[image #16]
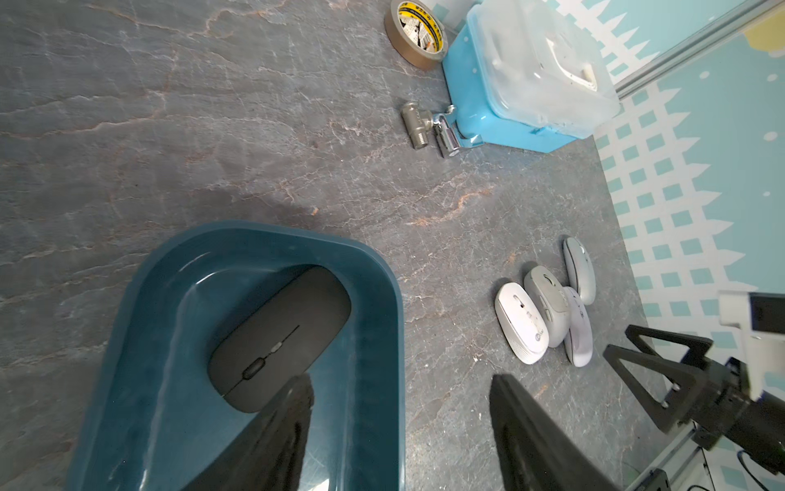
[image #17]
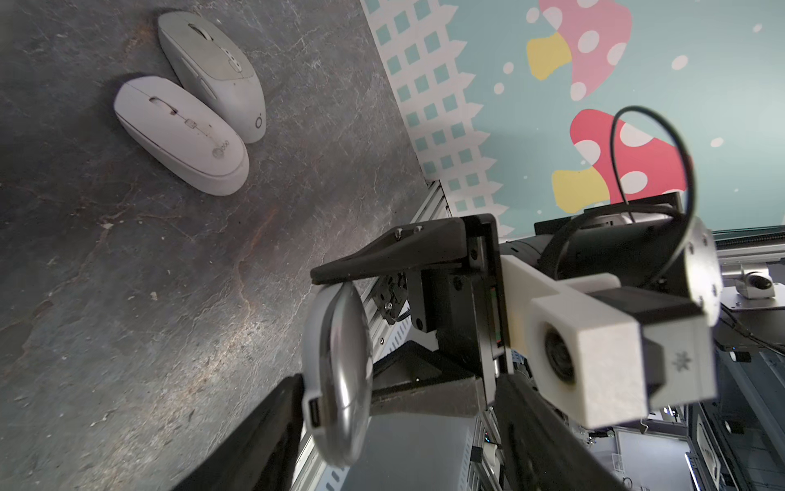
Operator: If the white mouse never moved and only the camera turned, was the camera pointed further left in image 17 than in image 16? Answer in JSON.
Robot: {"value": "no"}
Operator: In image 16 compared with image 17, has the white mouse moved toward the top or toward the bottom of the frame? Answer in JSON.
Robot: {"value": "toward the bottom"}
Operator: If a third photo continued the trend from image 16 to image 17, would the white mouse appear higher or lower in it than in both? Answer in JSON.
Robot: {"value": "higher"}
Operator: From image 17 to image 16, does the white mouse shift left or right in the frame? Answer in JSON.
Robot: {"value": "right"}
